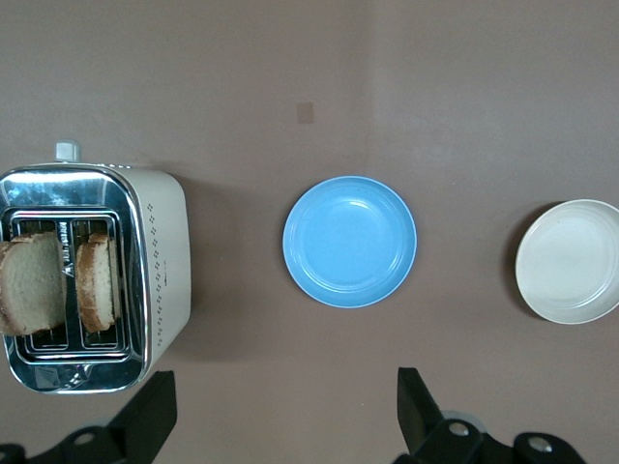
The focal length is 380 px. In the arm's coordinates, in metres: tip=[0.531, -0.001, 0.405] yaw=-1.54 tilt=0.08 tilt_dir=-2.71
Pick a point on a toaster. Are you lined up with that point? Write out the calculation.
Toaster: pixel (73, 198)
Spot straight below the gripper: (297, 236)
Gap right in the image ≈ -0.221 m
Gap up in the image ≈ 0.070 m
Image right, in the arm's axes = (cos(yaw), sin(yaw)) = (cos(-1.54), sin(-1.54)) = (0.031, -1.000)
Image up, in the arm's axes = (-sin(yaw), cos(yaw)) = (1.000, 0.031)
Move = gap right * image right + gap up * image up = -0.221 * (0.031, -1.000) + 0.070 * (1.000, 0.031) = (0.063, 0.223) m
Target = tip + move = (0.531, -0.001) + (0.063, 0.223) = (0.594, 0.222) m
Distance to move = sqrt(0.063^2 + 0.223^2) = 0.232 m
Lined up (within 0.02 m)? 0.232 >= 0.02, so no
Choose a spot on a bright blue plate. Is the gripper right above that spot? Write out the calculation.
Bright blue plate: pixel (349, 231)
Spot straight below the gripper: (297, 236)
Gap right in the image ≈ 0.078 m
Gap up in the image ≈ 0.005 m
Image right, in the arm's axes = (cos(yaw), sin(yaw)) = (cos(-1.54), sin(-1.54)) = (0.031, -1.000)
Image up, in the arm's axes = (-sin(yaw), cos(yaw)) = (1.000, 0.031)
Move = gap right * image right + gap up * image up = 0.078 * (0.031, -1.000) + 0.005 * (1.000, 0.031) = (0.007, -0.078) m
Target = tip + move = (0.531, -0.001) + (0.007, -0.078) = (0.538, -0.079) m
Distance to move = sqrt(0.007^2 + (-0.078)^2) = 0.078 m
Lined up (within 0.02 m)? 0.078 >= 0.02, so no
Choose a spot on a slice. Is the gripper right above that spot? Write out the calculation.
Slice: pixel (33, 284)
Spot straight below the gripper: (297, 236)
Gap right in the image ≈ -0.264 m
Gap up in the image ≈ -0.015 m
Image right, in the arm's axes = (cos(yaw), sin(yaw)) = (cos(-1.54), sin(-1.54)) = (0.031, -1.000)
Image up, in the arm's axes = (-sin(yaw), cos(yaw)) = (1.000, 0.031)
Move = gap right * image right + gap up * image up = -0.264 * (0.031, -1.000) + (-0.015) * (1.000, 0.031) = (-0.023, 0.264) m
Target = tip + move = (0.531, -0.001) + (-0.023, 0.264) = (0.508, 0.263) m
Distance to move = sqrt((-0.023)^2 + 0.264^2) = 0.265 m
Lined up (within 0.02 m)? 0.265 >= 0.02, so no
